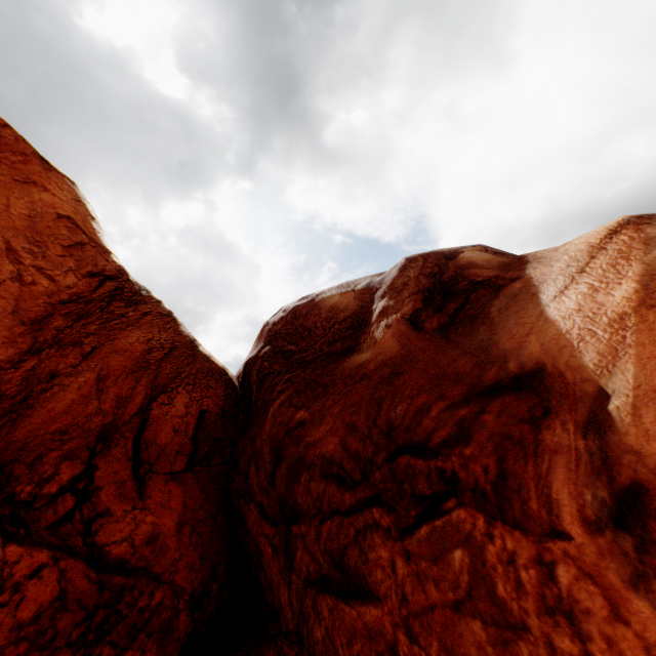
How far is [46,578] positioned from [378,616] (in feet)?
20.1

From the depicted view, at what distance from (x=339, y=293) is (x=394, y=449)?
22.7 ft

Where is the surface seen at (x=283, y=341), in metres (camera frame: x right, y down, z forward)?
(-1.72, 0.53, 12.67)

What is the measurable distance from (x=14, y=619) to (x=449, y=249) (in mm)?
12050

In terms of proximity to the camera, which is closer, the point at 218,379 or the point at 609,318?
the point at 609,318

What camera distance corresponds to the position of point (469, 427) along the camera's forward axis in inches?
221

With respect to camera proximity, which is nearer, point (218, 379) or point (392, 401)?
point (392, 401)

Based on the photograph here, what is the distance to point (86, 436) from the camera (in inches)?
316

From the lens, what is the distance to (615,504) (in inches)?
148

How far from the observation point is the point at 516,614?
13.3ft

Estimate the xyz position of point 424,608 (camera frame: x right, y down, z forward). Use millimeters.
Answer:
(1435, 4153, 4859)

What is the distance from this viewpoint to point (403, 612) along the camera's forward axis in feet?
16.7

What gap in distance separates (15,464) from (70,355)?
292 centimetres

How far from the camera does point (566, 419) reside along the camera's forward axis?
473cm

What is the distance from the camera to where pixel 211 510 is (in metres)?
9.93

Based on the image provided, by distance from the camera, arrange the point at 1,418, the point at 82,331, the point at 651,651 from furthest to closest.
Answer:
1. the point at 82,331
2. the point at 1,418
3. the point at 651,651

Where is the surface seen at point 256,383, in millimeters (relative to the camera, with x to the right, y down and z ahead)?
(-2564, 2010, 11805)

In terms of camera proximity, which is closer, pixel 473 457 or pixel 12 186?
pixel 473 457

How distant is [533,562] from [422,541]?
1.57m

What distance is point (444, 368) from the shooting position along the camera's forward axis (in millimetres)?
6895

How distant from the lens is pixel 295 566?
731 cm

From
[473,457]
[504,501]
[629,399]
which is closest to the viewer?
[629,399]

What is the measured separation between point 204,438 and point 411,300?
8128mm
